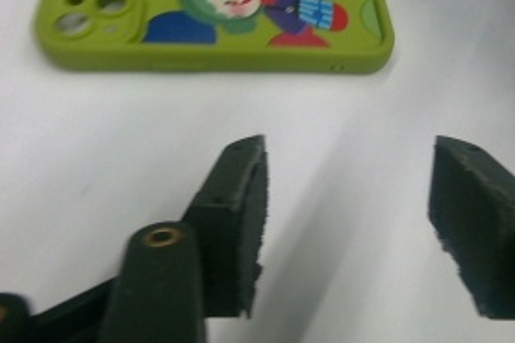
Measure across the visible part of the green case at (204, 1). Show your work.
True span: about 14.7 cm
Endpoints: (41, 0), (384, 3)
Apparent span = sqrt((384 - 41)^2 + (3 - 0)^2) = 343 px
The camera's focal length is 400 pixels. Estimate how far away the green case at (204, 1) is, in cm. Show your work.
Distance from the camera = focal length * true span / apparent span = 400 * 14.7 / 343 = 17.1 cm
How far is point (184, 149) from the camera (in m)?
0.15
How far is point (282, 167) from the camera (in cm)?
15.4
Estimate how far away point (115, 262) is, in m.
0.13
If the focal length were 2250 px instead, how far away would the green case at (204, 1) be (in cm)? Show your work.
Distance from the camera = focal length * true span / apparent span = 2250 * 14.7 / 343 = 96.4 cm
